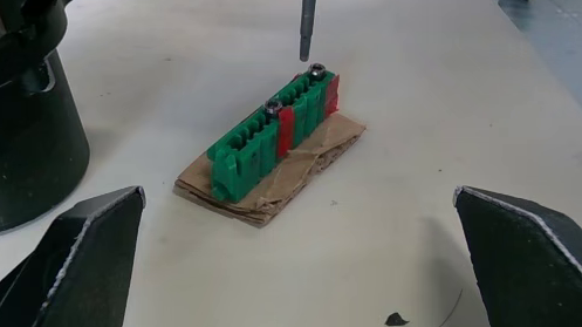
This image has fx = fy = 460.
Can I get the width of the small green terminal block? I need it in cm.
I'd say 1.4 centimeters.
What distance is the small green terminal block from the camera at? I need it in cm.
10.9 centimeters from the camera.
